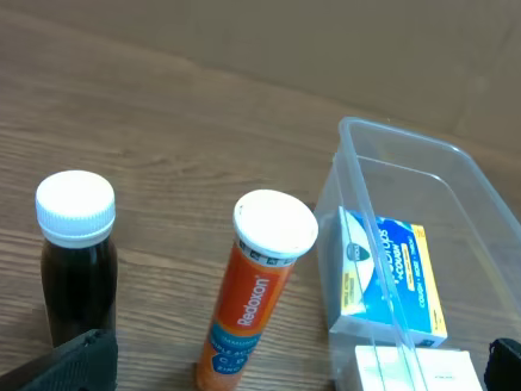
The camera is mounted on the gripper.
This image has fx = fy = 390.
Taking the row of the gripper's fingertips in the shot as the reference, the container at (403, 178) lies above it.
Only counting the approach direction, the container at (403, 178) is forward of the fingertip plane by 0.275 m.
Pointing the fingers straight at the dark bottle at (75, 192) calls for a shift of 0.092 m to the left and 0.011 m up.
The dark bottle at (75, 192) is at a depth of 0.159 m.
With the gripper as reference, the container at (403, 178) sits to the right.
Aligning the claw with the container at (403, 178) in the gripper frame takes 0.097 m to the right and 0.057 m down.
